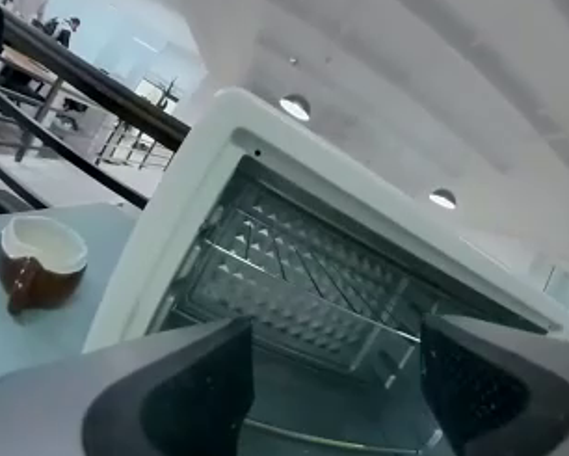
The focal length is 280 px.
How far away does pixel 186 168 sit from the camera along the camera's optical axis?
0.14 metres

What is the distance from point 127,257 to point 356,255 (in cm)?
34.0

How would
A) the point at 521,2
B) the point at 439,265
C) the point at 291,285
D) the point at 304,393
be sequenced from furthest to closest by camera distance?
the point at 521,2
the point at 291,285
the point at 304,393
the point at 439,265

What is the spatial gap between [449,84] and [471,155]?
1.63 m

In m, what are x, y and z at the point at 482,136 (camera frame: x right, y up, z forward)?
(3.116, 1.387, 3.596)

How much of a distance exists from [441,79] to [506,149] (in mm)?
1703

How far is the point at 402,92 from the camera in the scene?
12.192 ft

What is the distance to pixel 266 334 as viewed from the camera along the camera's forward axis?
42.5 cm

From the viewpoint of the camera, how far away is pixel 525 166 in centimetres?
357.0

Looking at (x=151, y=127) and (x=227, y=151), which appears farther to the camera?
(x=151, y=127)

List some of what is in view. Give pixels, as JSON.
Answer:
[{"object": "wire rack", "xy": [302, 287]}]

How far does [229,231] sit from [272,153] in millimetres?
268

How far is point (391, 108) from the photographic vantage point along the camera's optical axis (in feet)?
13.80

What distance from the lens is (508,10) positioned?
1.67m

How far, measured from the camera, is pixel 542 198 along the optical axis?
349.3 centimetres

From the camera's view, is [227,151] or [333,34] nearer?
[227,151]

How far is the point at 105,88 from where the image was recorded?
0.65 m

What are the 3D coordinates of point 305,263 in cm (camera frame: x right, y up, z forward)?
(3.0, -5.2, 41.6)
